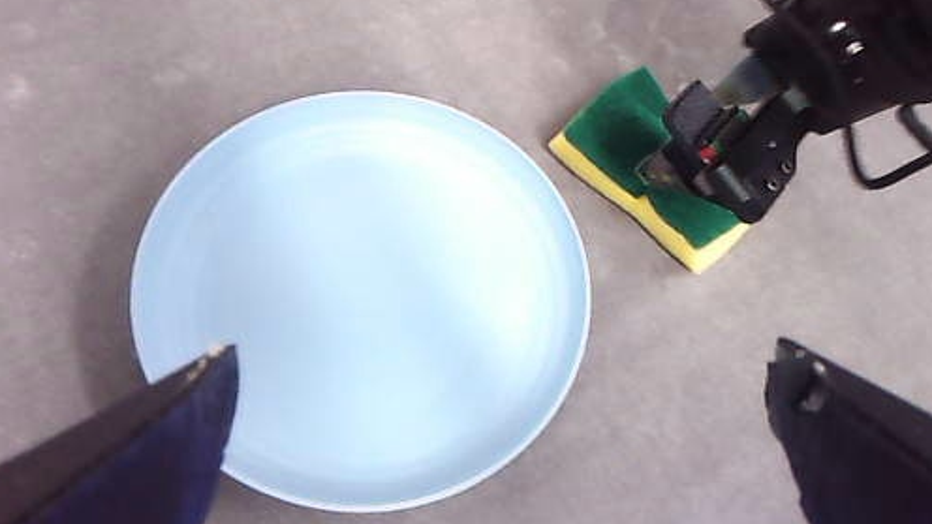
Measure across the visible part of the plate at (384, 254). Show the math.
True size ≈ 20.1 cm
Opposite edges: (224, 133), (506, 463)
Size in the image = √((506 − 224)² + (463 − 133)²) = 434 px
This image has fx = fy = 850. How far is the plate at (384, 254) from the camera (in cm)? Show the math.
Distance from the camera = focal length × true size ÷ size in the image = 850 × 20.1 ÷ 434 = 39.4 cm
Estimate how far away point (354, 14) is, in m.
0.494
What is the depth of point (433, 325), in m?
0.400
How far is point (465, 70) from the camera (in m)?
0.487
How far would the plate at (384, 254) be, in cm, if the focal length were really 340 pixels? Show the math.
Distance from the camera = focal length × true size ÷ size in the image = 340 × 20.1 ÷ 434 = 15.7 cm
